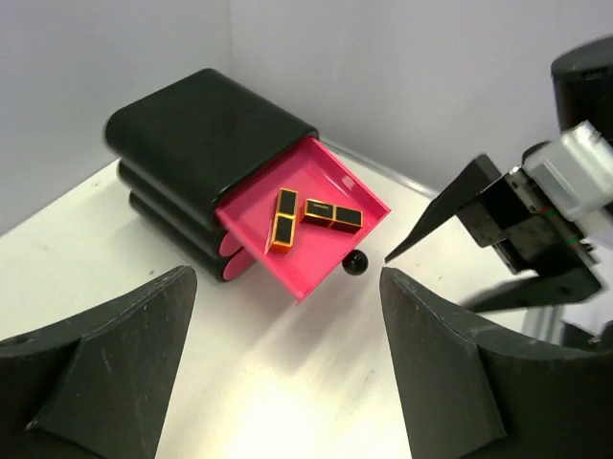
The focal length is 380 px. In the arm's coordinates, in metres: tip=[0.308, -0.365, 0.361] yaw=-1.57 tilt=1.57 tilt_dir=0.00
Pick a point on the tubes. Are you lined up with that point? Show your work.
Tubes: at (283, 218)
Spot straight below the gripper: (270, 443)
Offset right in the picture ≈ 0.001 m
Offset up in the picture ≈ 0.205 m
Picture right, in the arm's axes = (cos(yaw), sin(yaw)) = (cos(-1.57), sin(-1.57)) = (0.001, -1.000)
Picture up, in the arm's axes = (-sin(yaw), cos(yaw)) = (1.000, 0.001)
Move = offset right × picture right + offset up × picture up = 0.001 × (0.001, -1.000) + 0.205 × (1.000, 0.001) = (0.205, -0.001) m
New position = tip + move = (0.308, -0.365) + (0.205, -0.001) = (0.513, -0.366) m
Length of the move = √(0.205² + (-0.001)²) = 0.205 m
Lined up (within 0.02 m)? 0.205 ≥ 0.02, so no
